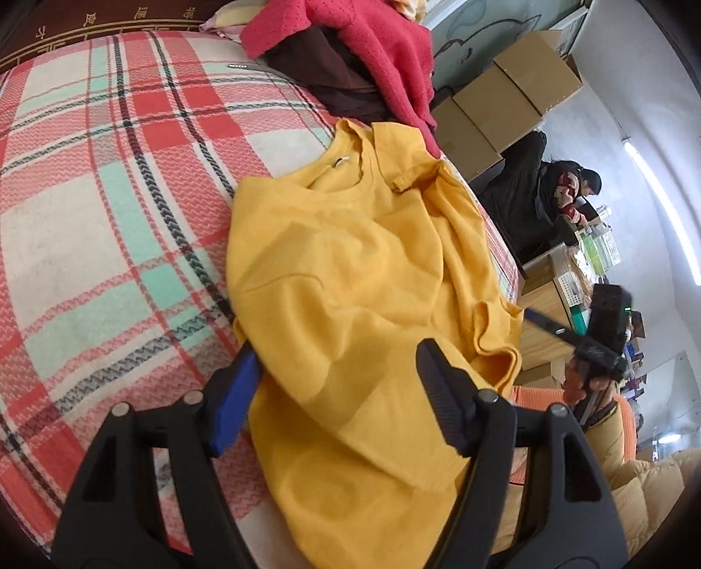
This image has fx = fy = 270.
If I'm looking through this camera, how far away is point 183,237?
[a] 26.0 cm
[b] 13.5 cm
b

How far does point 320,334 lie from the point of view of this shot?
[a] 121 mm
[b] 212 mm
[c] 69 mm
a

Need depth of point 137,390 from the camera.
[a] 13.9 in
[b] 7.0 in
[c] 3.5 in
c

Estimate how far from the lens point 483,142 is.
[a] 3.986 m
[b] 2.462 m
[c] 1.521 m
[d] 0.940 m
d

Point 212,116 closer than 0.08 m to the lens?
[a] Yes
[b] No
b

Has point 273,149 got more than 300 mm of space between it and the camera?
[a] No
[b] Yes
a

